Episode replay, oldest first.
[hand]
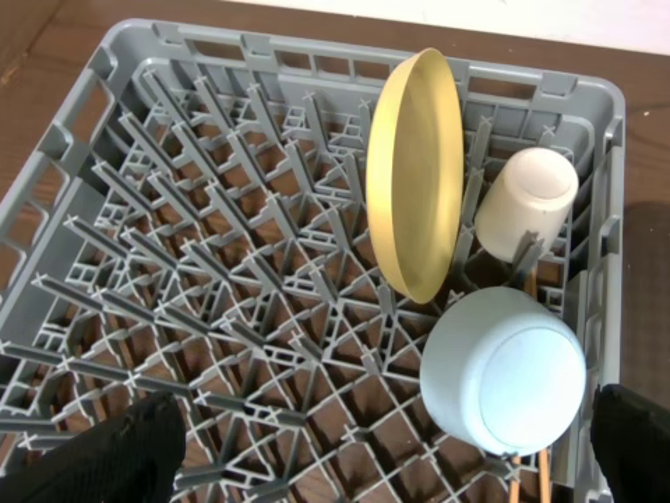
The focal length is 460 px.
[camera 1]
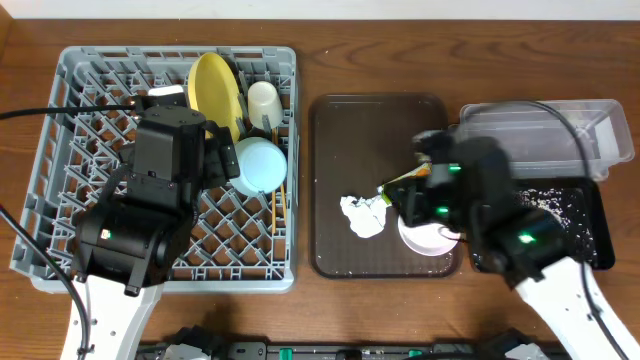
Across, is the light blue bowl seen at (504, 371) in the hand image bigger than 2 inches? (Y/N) Y
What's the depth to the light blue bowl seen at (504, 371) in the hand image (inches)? The light blue bowl seen at (504, 371) in the hand image sits about 11.3 inches away.
